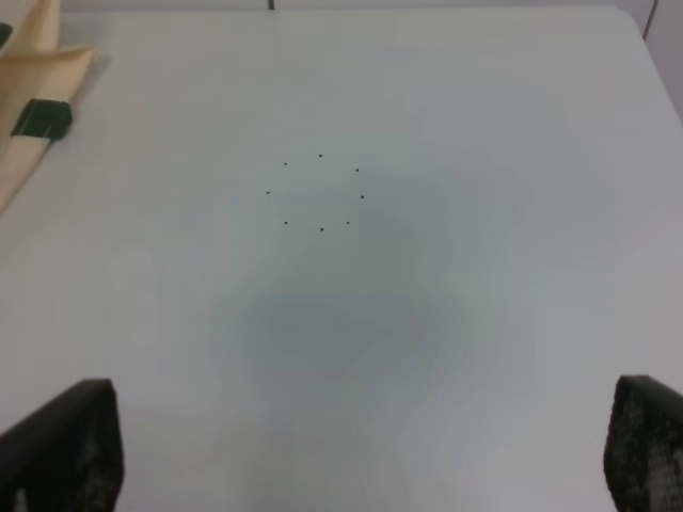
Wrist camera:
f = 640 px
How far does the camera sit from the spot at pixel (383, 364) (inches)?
16.3 in
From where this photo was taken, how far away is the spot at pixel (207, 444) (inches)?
15.1 in
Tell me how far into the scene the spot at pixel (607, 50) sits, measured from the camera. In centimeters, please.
62.8 cm
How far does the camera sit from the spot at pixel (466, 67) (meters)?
0.622 m
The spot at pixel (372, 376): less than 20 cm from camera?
no
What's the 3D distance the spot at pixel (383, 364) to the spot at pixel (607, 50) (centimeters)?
41.5 cm
